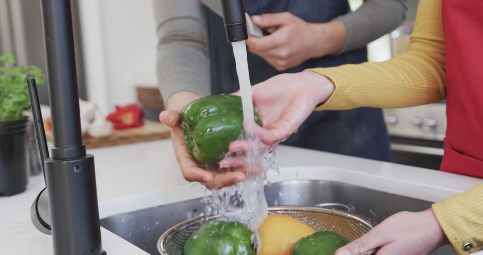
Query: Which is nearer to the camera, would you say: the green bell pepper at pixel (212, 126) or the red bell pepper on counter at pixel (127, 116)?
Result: The green bell pepper.
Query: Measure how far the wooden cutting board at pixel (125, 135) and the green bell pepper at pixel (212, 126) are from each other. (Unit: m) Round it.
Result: 0.57 m.
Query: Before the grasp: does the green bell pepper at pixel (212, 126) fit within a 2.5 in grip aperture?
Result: No.
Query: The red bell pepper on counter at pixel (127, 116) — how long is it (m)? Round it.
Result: 0.09 m.
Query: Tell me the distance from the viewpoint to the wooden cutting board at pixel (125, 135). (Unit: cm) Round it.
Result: 147 cm.
